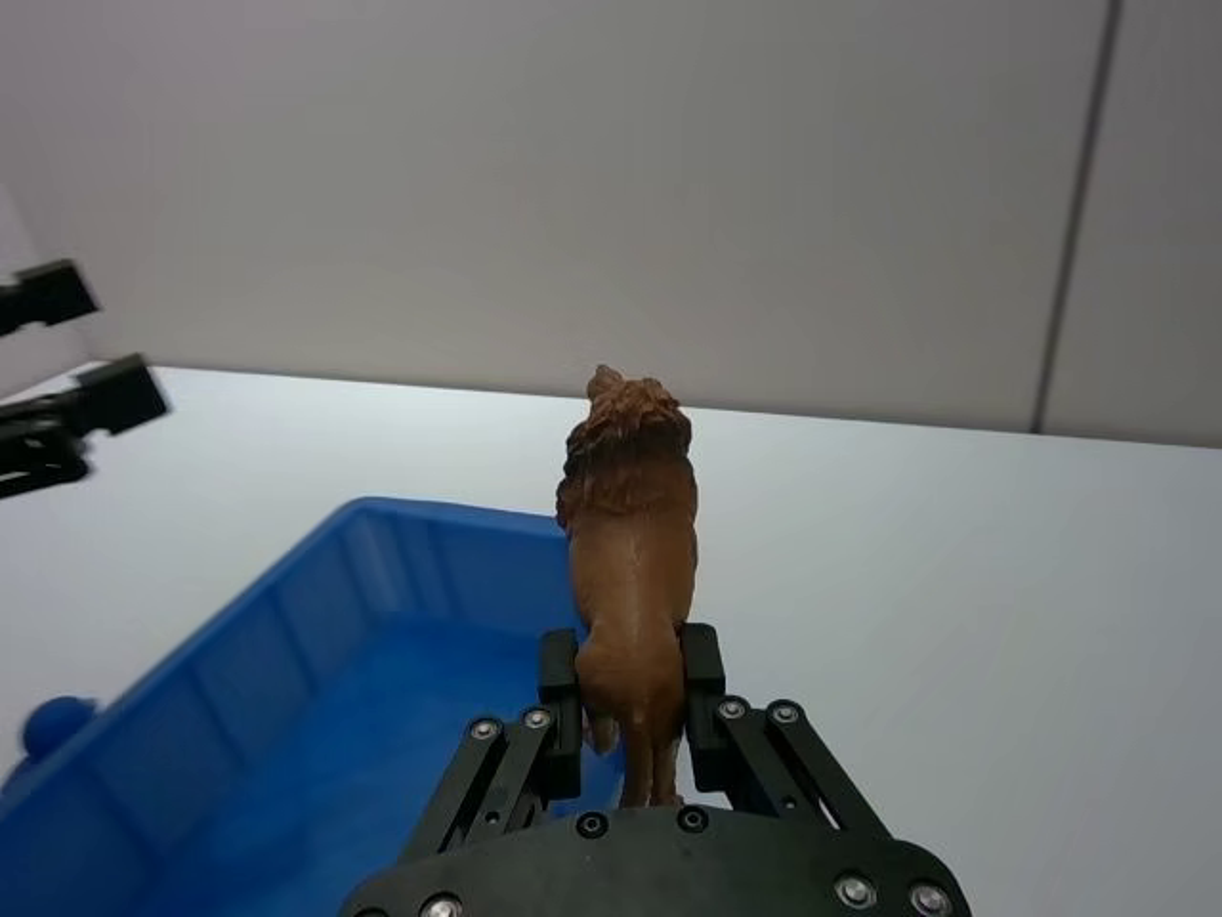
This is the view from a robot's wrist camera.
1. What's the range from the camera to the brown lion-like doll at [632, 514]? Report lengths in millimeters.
169 mm
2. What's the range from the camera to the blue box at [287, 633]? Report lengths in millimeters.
345 mm
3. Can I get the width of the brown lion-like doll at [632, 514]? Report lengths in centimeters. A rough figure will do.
3 cm
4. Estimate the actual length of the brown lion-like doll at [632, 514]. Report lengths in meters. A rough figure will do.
0.08 m
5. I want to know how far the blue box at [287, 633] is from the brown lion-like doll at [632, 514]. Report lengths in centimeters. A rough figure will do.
24 cm
